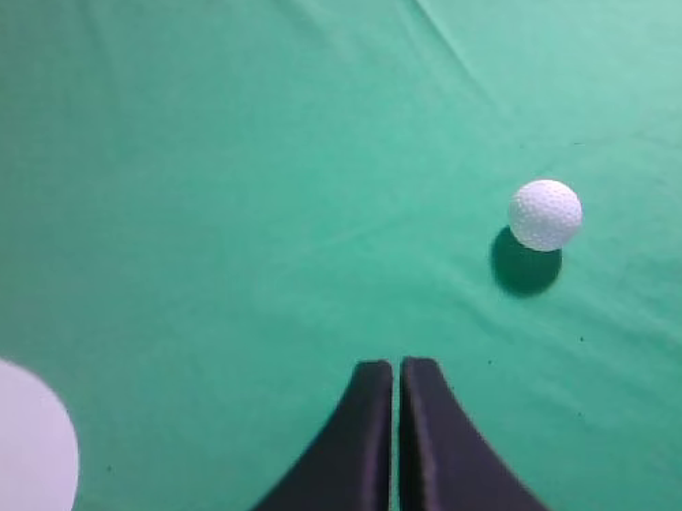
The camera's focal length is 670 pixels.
Sighting down the gripper, is the ball at (544, 206) within 40 mm of that line?
no
How far forward along the tool axis does the ball at (544, 206) sit relative to the gripper's fingertips?
230 mm
